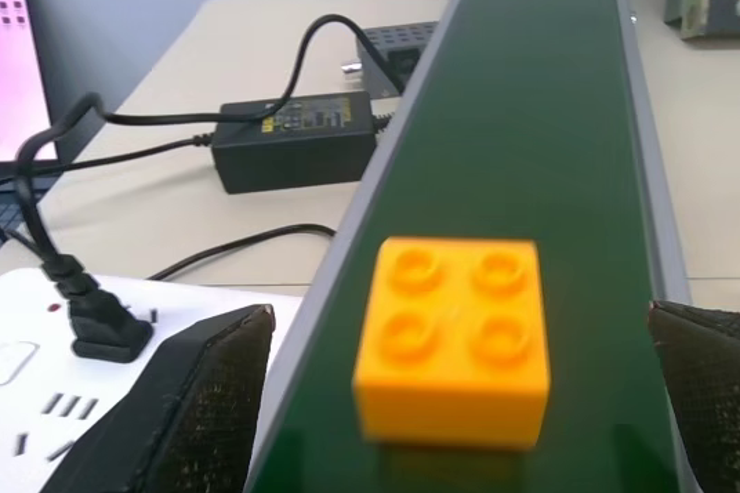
Measured from the camera, the farther of the white power strip and the yellow-orange block is the white power strip.
